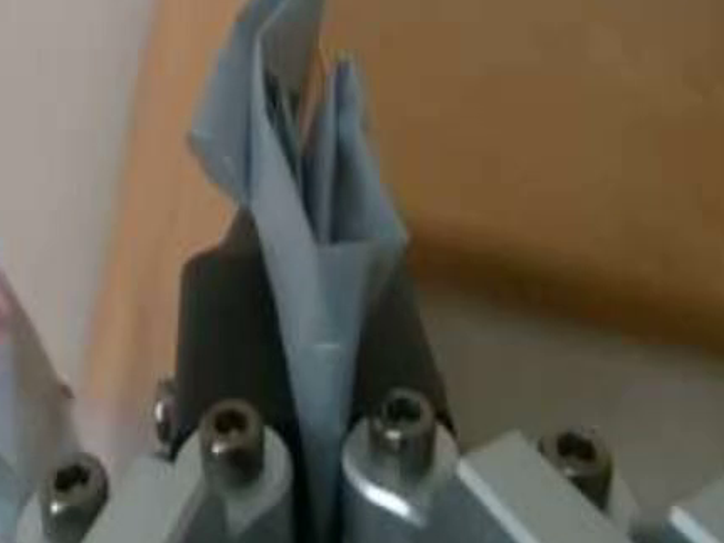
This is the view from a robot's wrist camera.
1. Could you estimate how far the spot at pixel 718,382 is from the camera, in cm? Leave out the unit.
22.7
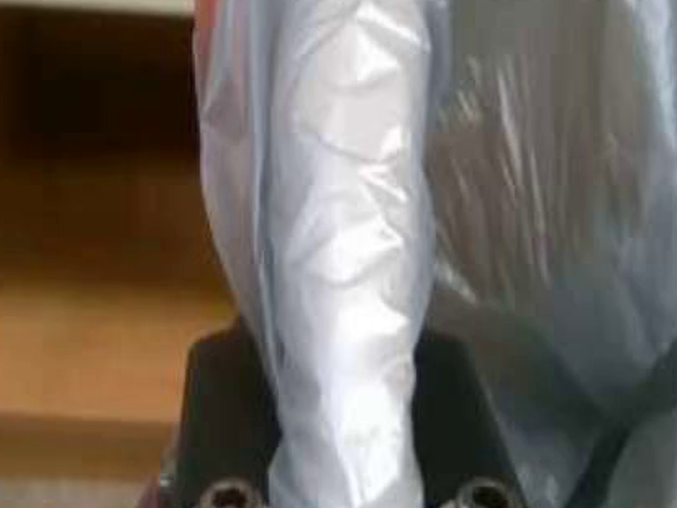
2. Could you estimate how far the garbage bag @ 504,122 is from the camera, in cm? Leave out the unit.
16.7
